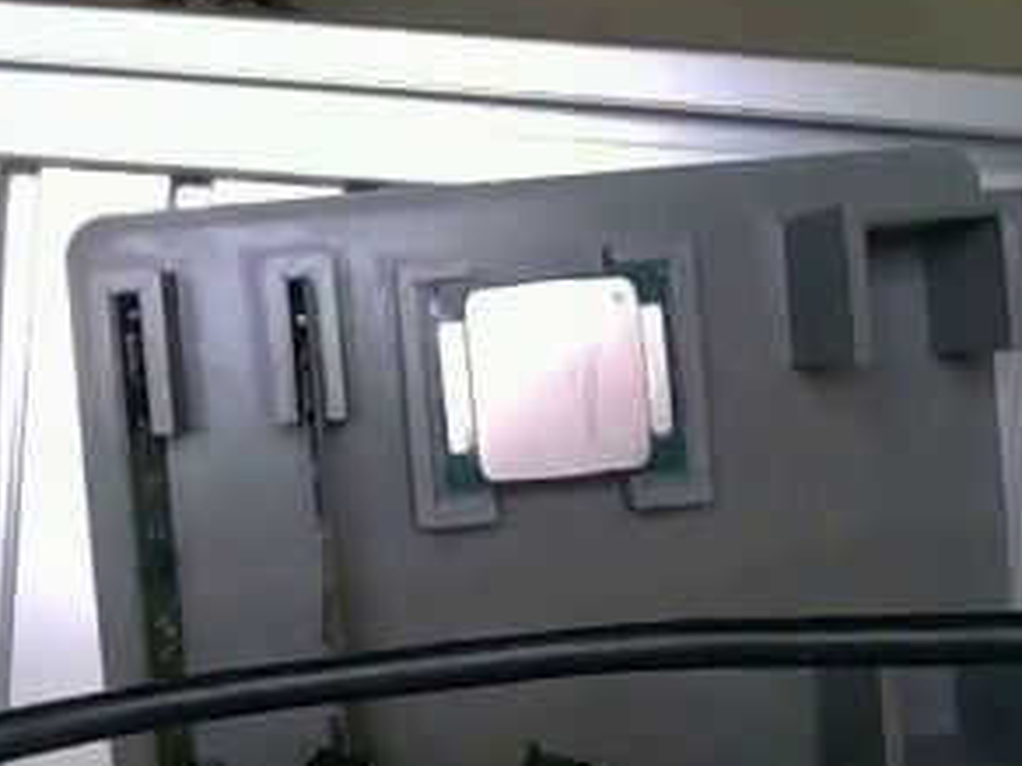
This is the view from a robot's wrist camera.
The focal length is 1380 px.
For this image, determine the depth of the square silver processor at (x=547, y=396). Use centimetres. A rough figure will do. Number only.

30

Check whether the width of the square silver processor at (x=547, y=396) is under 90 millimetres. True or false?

True.

